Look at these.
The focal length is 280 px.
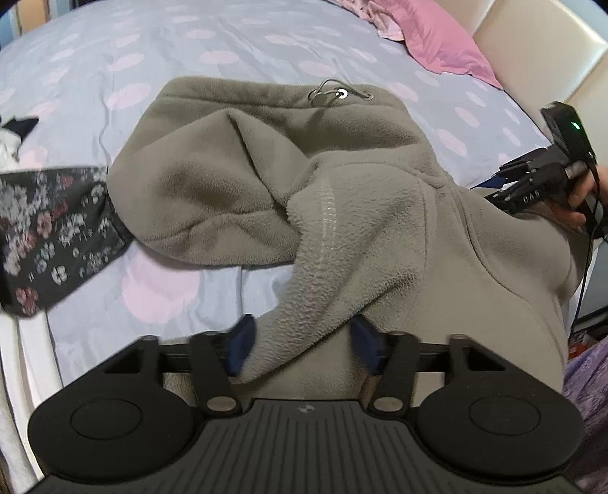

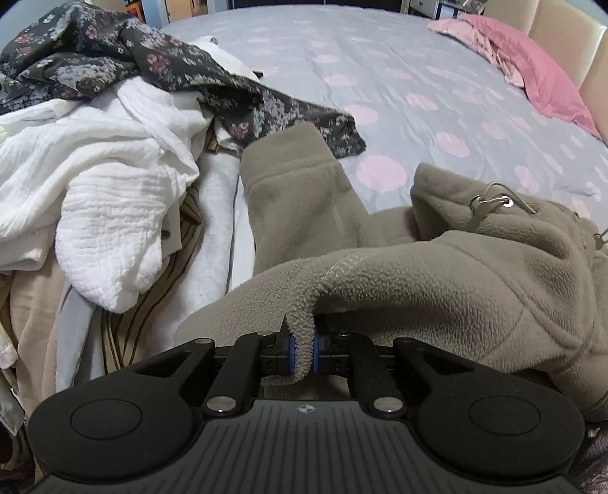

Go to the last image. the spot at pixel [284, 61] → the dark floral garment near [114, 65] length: 49.5 cm.
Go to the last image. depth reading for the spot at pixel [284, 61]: 58.8 cm.
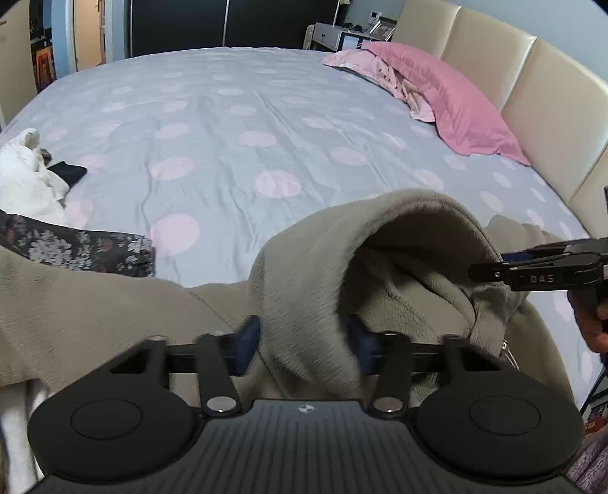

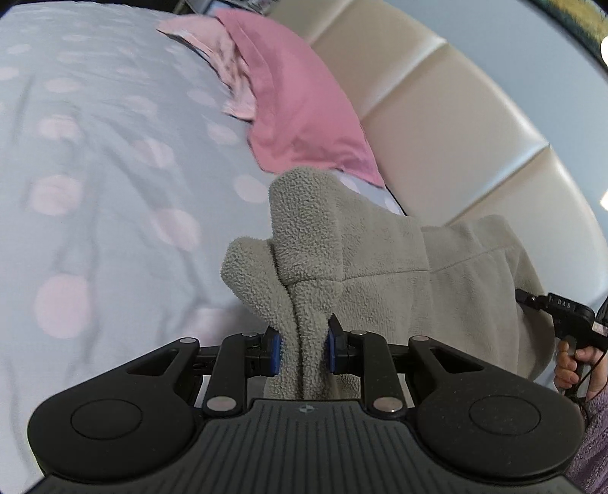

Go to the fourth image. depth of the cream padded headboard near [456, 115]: 69.2 cm.
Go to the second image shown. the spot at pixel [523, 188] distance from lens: 38.4 cm.
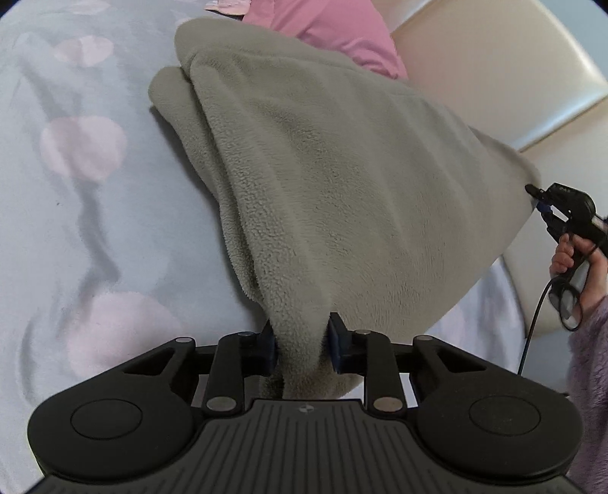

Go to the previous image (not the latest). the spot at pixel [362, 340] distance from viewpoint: 9.9 cm.
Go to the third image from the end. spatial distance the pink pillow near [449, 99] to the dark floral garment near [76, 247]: 98.5 cm.
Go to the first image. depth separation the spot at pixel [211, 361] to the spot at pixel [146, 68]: 26.8 cm.
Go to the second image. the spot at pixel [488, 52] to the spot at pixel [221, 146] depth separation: 44.7 cm.
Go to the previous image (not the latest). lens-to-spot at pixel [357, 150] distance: 74.6 cm.
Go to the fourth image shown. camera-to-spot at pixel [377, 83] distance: 84.3 cm.
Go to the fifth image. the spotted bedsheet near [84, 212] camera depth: 12.9 cm.
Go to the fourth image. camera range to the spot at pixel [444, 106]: 71.3 cm.
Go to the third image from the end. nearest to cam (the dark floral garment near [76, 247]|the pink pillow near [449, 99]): The dark floral garment.
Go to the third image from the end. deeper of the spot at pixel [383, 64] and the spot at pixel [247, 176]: The spot at pixel [383, 64].
